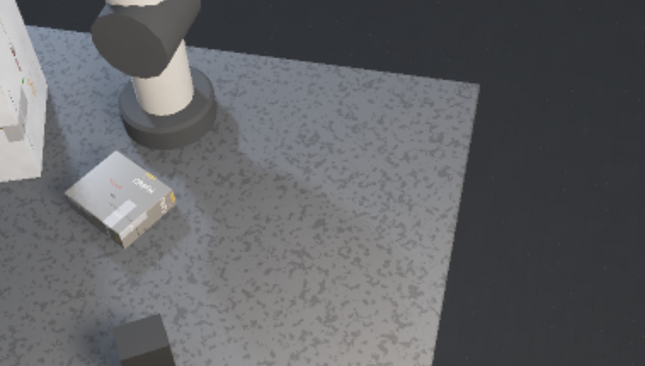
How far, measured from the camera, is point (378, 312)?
801mm

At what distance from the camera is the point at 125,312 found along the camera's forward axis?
805 mm

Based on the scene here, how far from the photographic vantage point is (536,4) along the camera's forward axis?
2.370 metres

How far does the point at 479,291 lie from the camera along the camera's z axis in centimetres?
180.9

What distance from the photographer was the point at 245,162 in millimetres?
920
